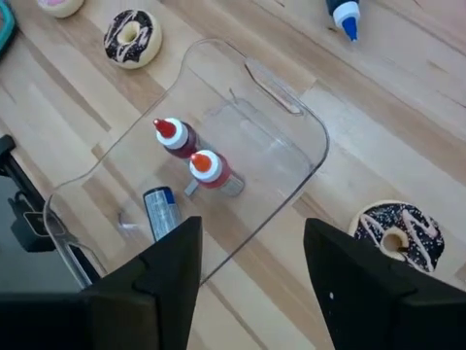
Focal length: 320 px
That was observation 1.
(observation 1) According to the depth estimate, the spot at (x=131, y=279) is 6.3 centimetres from the camera.
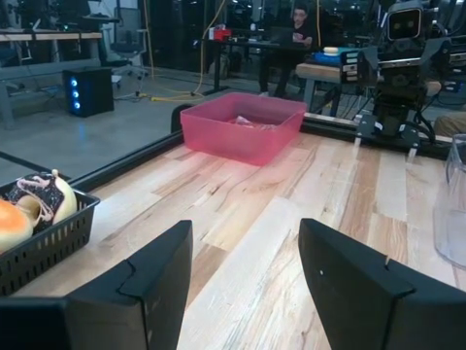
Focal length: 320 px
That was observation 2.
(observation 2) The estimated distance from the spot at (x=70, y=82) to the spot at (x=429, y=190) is 317.4 centimetres.
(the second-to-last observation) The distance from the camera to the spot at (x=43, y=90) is 48.0 centimetres.
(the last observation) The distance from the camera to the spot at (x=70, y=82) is 292.2 centimetres.
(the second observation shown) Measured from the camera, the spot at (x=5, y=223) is 25.2 centimetres away.
